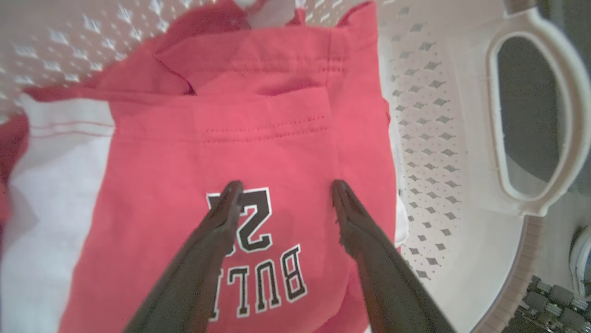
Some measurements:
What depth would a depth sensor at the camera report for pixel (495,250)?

around 0.145 meters

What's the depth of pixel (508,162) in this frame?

around 0.136 meters

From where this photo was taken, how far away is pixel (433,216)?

around 0.183 meters

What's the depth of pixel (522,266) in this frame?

around 0.132 meters

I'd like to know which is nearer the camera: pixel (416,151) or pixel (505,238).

pixel (505,238)

